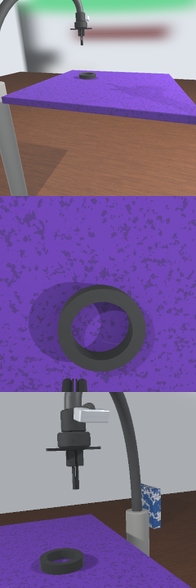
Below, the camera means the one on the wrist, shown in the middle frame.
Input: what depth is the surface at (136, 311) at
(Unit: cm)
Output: 33.6 cm
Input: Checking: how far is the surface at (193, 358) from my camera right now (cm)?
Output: 38.6 cm
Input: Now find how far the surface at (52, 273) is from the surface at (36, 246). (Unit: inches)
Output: 1.5 in
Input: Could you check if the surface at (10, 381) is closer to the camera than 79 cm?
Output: yes
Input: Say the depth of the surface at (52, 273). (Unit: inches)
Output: 13.4 in
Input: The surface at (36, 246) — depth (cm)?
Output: 33.0 cm
